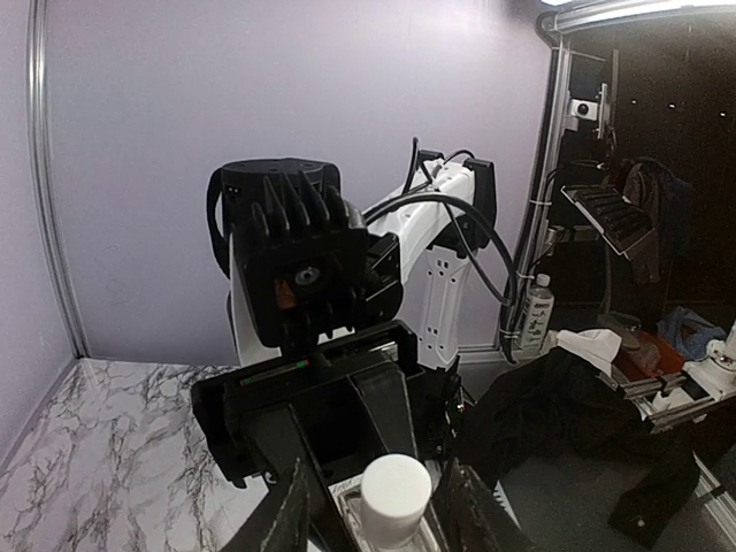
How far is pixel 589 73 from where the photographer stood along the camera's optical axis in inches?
24.02

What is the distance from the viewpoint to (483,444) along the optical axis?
20.95 inches

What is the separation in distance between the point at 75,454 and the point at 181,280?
400mm

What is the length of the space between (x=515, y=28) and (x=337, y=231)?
29.03 inches

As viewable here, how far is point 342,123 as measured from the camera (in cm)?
64.4

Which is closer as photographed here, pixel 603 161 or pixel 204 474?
pixel 204 474

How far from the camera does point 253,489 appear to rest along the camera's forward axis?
0.497 m

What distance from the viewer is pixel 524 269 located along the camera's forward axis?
2.629 ft

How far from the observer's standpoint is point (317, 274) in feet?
0.360

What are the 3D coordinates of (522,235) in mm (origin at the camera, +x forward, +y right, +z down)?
(782, 313, -103)

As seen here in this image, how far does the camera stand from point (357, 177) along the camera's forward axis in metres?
0.689

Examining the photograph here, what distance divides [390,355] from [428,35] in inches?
25.12

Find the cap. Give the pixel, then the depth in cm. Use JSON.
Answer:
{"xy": [395, 492], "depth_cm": 7.7}

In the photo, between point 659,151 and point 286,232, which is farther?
point 659,151

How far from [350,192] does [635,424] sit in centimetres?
69.1

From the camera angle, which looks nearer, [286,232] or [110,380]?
[286,232]

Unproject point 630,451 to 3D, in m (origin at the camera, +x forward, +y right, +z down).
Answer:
(0.571, 0.476, 0.312)

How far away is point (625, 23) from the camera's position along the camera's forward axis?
0.405 metres
